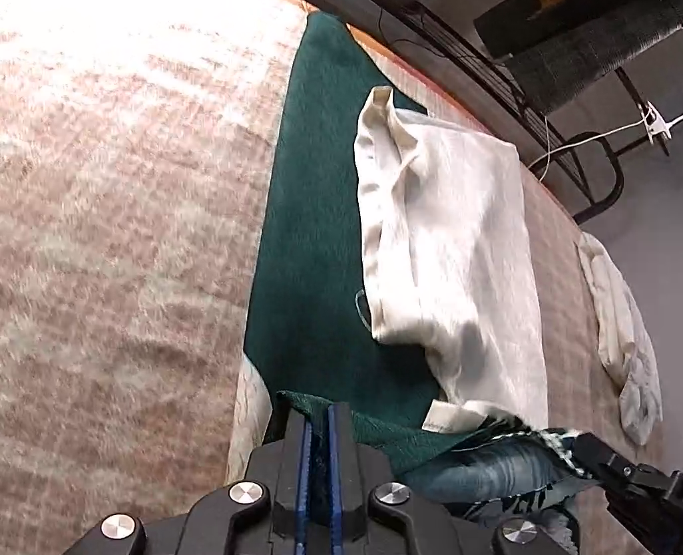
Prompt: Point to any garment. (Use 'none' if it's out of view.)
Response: column 319, row 261

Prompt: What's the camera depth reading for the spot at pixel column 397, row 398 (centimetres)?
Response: 19.4 centimeters

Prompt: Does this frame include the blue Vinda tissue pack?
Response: no

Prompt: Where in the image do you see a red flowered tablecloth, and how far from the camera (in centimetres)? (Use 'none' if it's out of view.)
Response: none

